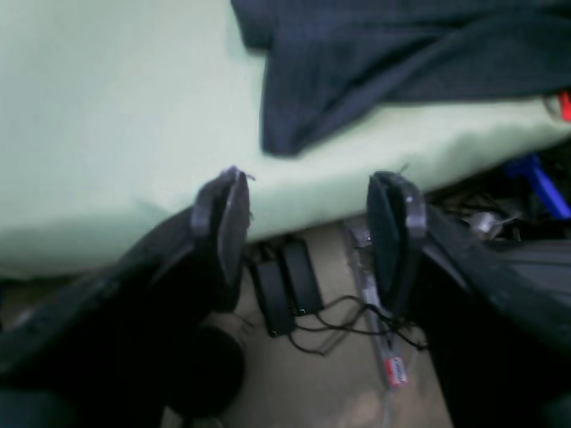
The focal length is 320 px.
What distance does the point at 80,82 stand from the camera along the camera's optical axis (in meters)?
0.200

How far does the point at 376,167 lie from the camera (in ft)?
0.684

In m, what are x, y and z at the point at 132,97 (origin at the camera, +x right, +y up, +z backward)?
(-0.092, 0.070, -0.204)

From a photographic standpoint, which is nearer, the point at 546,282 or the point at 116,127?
the point at 116,127

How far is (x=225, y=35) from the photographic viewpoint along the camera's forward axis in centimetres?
21.5

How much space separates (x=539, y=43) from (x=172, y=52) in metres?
0.262

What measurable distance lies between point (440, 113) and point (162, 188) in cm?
18.6

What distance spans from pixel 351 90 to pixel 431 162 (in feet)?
0.244

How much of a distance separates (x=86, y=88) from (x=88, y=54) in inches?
0.83

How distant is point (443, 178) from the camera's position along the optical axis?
229mm

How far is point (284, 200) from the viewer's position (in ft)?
0.685

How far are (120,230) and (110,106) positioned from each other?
0.075 m

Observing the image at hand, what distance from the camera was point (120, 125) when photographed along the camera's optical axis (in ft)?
0.659

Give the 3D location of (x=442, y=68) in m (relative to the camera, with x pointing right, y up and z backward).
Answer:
(0.108, 0.100, -0.214)

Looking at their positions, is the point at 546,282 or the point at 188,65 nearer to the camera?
the point at 188,65

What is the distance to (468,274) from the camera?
0.203 feet

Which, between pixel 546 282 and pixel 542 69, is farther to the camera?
pixel 546 282

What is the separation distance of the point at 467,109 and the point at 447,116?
1.7 cm

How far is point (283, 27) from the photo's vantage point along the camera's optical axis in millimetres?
207

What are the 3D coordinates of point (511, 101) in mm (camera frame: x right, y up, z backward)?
(164, 82, -221)

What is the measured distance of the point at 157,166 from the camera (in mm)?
200
